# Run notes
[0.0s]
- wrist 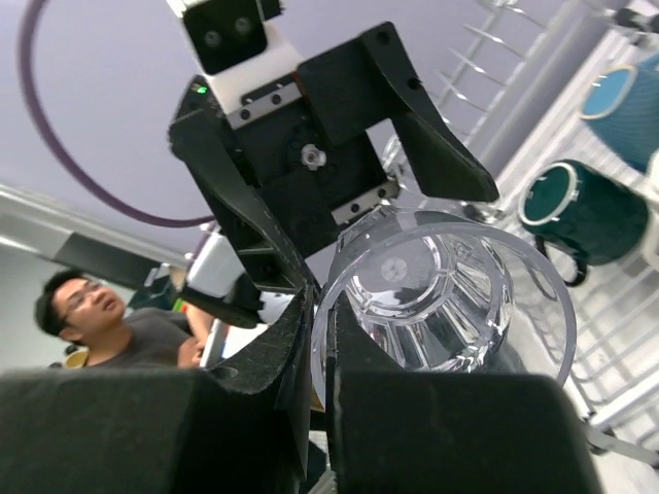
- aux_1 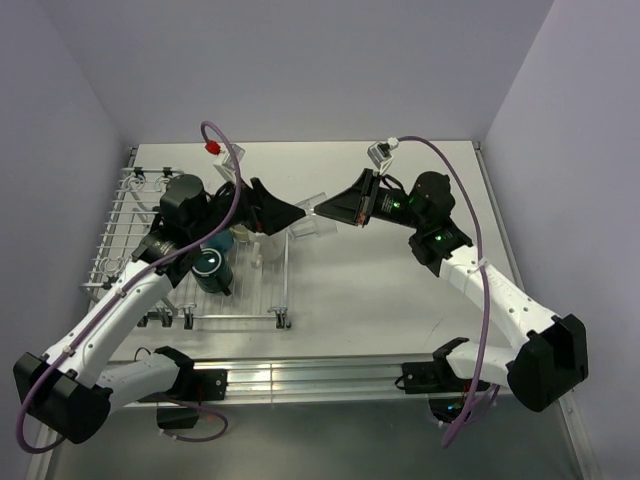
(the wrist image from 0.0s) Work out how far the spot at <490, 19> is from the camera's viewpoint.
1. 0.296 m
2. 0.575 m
2
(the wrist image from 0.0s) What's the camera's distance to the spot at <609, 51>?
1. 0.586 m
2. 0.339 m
1
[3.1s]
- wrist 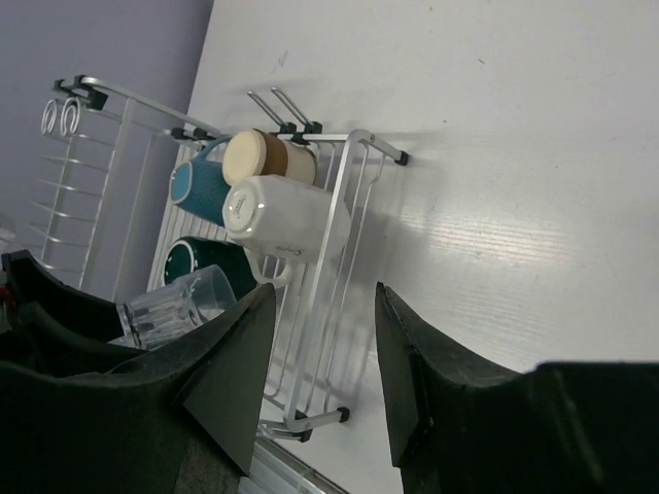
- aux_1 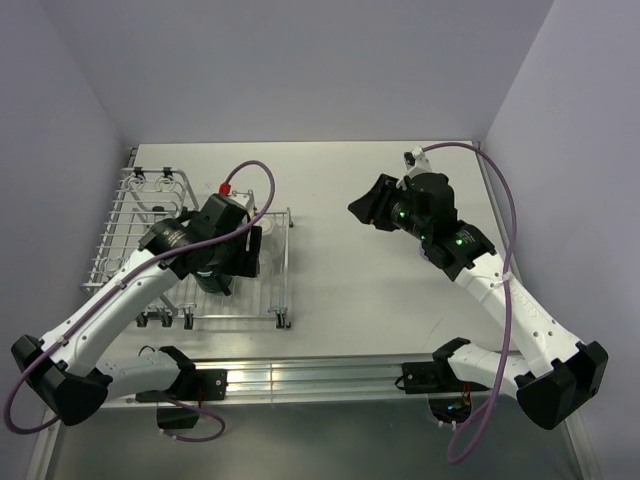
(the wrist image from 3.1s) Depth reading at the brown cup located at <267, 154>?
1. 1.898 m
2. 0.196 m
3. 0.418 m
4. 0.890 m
3
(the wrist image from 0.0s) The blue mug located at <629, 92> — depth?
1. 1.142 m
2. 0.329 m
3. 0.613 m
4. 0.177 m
2
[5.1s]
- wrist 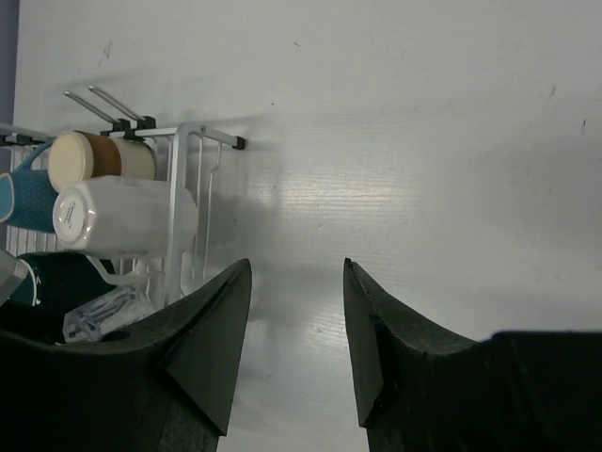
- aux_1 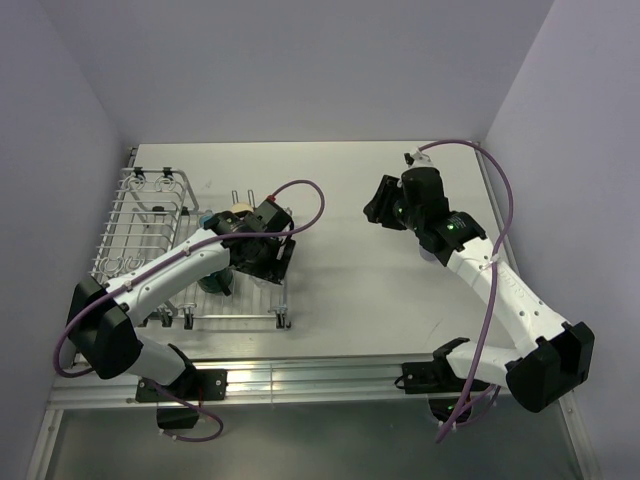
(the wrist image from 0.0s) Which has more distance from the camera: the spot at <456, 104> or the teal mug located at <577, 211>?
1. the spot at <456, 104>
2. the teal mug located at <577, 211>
1
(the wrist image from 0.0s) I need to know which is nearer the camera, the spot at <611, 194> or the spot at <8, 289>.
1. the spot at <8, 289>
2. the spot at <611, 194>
2
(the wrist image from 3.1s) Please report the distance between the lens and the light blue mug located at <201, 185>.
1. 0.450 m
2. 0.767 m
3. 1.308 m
1
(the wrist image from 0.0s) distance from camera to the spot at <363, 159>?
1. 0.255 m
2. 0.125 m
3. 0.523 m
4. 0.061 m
1
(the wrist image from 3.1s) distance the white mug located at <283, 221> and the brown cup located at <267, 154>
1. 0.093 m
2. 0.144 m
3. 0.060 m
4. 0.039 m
1
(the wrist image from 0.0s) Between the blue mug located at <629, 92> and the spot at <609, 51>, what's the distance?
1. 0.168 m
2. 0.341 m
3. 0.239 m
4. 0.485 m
2
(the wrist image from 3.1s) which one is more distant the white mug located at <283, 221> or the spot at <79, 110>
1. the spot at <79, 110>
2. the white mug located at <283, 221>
1
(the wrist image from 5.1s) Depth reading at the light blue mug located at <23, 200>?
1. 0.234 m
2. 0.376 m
2
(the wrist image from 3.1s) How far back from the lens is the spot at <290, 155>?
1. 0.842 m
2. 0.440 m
2
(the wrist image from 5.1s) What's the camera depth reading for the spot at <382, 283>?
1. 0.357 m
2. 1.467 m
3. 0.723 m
1
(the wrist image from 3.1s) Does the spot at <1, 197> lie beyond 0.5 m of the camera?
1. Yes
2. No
1
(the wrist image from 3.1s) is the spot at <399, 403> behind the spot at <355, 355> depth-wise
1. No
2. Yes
1
